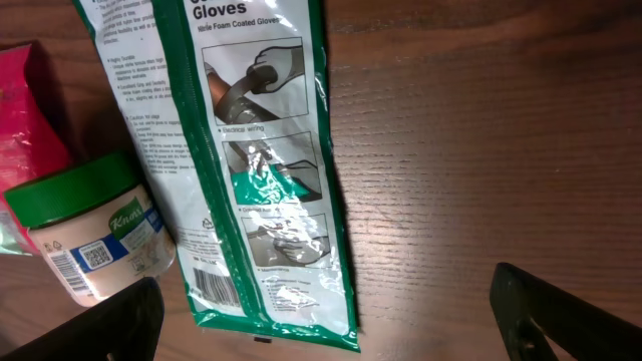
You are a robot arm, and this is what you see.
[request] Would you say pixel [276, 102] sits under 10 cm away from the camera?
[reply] Nope.
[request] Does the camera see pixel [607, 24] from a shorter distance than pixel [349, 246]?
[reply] Yep.
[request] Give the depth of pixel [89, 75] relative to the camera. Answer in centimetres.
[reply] 20.6 cm.
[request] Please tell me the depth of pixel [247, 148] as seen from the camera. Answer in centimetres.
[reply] 17.5 cm.
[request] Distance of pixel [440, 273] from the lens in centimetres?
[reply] 19.8 cm.
